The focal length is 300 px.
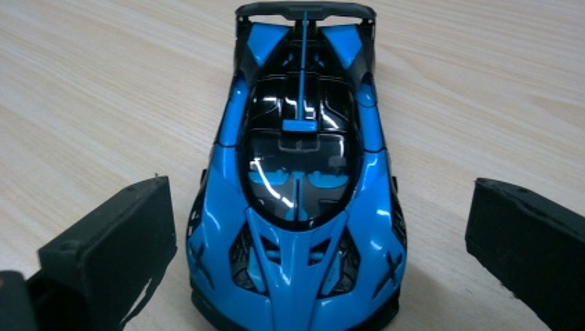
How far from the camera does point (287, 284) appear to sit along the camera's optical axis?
0.278ft

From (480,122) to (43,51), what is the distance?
0.254 metres

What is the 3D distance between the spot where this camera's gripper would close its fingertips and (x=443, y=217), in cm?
5.4

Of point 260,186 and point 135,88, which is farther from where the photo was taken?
point 135,88

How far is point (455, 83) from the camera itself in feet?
0.544

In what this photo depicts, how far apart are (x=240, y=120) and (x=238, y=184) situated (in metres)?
0.028

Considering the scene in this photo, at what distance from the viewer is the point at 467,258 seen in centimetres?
11.0

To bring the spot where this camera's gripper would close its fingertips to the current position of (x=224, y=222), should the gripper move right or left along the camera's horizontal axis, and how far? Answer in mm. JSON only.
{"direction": "left", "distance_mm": 30}

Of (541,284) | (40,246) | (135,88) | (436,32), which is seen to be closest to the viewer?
(541,284)

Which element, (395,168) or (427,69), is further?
(427,69)

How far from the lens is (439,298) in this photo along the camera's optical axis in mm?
102

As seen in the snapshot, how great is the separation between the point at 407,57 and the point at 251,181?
135 mm

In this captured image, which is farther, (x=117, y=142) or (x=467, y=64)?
(x=467, y=64)

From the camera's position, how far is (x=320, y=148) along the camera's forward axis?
10.1 centimetres

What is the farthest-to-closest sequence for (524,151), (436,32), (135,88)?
(436,32) > (135,88) > (524,151)

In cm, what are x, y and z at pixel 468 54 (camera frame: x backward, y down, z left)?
(-18.1, -6.7, -10.7)

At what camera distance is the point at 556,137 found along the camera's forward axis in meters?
0.143

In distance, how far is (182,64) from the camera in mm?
175

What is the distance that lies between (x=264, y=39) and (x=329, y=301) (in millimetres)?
113

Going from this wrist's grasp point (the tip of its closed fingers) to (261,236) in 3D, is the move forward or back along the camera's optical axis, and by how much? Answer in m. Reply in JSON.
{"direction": "back", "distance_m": 0.021}

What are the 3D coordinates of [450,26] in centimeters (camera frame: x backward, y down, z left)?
(-19.9, -9.2, -10.6)

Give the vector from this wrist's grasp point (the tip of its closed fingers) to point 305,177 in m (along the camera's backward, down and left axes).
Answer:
(0.014, -0.003, 0.004)

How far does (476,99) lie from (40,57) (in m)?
0.252

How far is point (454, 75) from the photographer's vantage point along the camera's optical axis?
0.558 ft

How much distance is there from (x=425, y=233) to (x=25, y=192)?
0.165 metres

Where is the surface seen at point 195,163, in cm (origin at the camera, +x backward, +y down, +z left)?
(-13.4, -0.1, 4.3)

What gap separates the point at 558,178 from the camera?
0.130 meters
